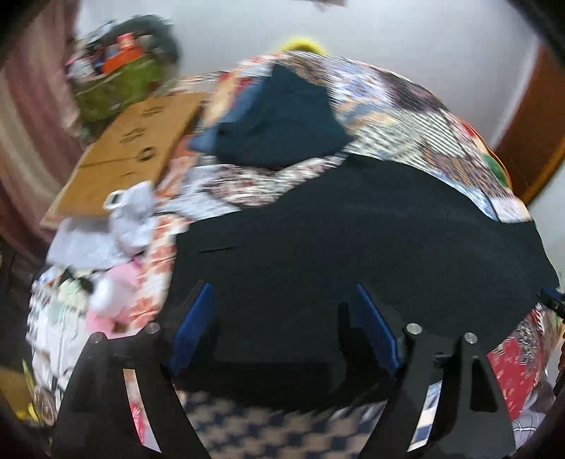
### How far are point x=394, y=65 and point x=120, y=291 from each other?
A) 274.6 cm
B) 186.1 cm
B

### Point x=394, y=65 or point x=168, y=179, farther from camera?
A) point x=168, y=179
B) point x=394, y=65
B

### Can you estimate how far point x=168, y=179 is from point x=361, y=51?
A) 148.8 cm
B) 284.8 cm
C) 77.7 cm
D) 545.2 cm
A

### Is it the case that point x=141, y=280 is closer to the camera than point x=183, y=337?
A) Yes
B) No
B

